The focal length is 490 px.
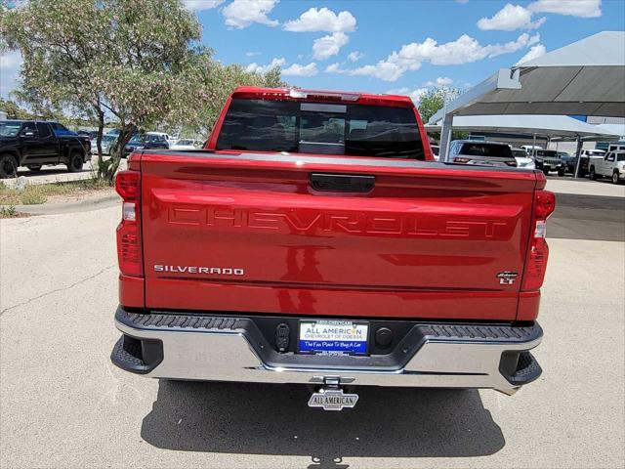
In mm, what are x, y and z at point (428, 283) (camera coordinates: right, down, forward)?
(614, 262, 2625)

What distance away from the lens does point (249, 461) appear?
2875 mm

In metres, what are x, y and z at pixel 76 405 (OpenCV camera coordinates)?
(-1.61, 1.17, 3.37)

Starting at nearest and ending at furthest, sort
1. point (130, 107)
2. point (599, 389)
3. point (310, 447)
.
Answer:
point (310, 447) < point (599, 389) < point (130, 107)

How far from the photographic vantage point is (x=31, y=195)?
11742 millimetres

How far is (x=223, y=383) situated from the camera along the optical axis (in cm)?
376

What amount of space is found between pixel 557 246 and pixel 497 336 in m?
8.28

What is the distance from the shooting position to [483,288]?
265cm

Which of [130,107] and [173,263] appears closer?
[173,263]

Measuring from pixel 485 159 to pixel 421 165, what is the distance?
16.2 metres

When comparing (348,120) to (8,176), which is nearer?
(348,120)

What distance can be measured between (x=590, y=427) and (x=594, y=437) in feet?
0.40

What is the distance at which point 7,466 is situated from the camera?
274 cm

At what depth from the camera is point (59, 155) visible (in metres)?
19.1

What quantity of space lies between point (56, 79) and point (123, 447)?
13202 millimetres

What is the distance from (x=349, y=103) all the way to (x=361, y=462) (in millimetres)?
2695

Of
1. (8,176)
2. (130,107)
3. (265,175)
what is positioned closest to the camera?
(265,175)

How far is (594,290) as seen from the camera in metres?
6.80

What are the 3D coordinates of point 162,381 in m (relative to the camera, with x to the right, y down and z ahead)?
(-1.16, 1.13, 3.81)

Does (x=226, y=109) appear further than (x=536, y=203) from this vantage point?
Yes

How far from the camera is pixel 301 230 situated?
252 cm

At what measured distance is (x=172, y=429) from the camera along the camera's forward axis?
10.4 ft

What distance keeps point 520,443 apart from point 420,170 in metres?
1.95
